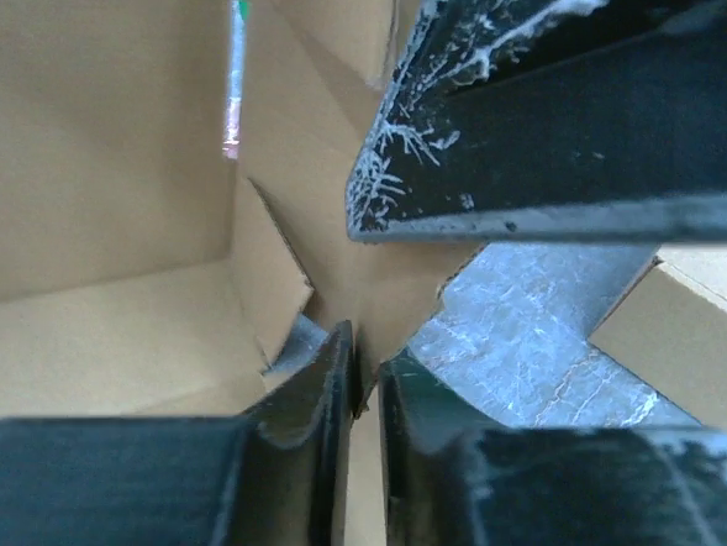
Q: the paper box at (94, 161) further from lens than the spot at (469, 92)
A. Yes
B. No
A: A.
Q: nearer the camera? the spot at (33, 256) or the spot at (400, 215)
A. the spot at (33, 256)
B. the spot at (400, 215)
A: B.
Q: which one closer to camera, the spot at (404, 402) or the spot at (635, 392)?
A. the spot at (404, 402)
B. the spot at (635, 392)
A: A.
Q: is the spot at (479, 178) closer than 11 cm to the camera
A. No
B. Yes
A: B.
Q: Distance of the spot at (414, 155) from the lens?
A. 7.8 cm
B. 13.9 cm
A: A.
